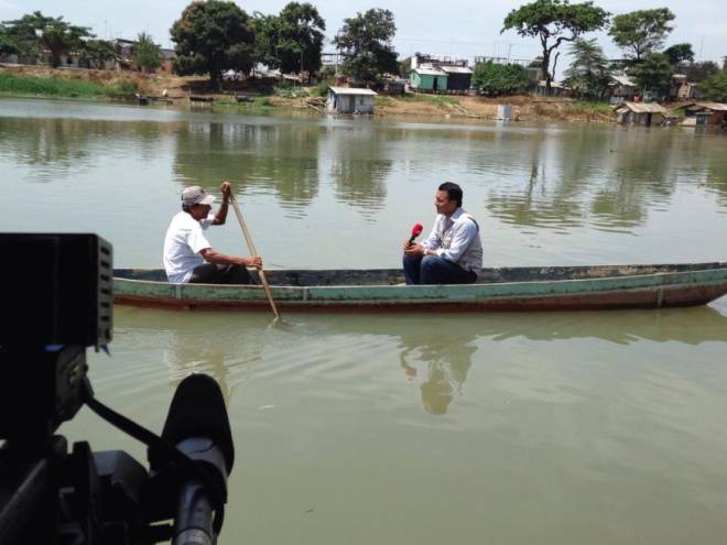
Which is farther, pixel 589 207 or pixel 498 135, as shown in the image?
pixel 498 135

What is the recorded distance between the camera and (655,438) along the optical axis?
4.65 metres

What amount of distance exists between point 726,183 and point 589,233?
10.1 metres

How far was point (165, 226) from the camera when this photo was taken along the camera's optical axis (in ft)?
36.4

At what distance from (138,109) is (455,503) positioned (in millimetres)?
45663

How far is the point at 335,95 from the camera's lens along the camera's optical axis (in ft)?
181

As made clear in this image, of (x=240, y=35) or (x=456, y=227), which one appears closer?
(x=456, y=227)

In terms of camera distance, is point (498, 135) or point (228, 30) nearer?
point (498, 135)

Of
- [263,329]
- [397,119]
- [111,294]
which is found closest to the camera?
[111,294]

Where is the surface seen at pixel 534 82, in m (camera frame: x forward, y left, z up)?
(68.57, -16.28, 18.11)

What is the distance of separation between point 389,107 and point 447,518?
56733 millimetres

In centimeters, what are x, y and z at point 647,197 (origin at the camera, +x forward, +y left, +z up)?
(1640, -648, 171)

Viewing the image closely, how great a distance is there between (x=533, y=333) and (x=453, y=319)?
0.77 meters

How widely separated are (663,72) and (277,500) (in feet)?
227

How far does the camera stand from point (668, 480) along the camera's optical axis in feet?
13.6

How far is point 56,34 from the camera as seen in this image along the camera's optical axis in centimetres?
6491

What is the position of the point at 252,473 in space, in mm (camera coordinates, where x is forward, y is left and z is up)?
(4050, 614, -1119)

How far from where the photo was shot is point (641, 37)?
68.3 m

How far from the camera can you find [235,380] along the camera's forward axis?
216 inches

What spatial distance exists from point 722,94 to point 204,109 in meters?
46.9

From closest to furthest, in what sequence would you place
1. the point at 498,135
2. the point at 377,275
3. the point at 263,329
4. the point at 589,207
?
the point at 263,329 < the point at 377,275 < the point at 589,207 < the point at 498,135

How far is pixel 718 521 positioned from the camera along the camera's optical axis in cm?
376

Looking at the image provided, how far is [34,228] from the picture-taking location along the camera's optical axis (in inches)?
415
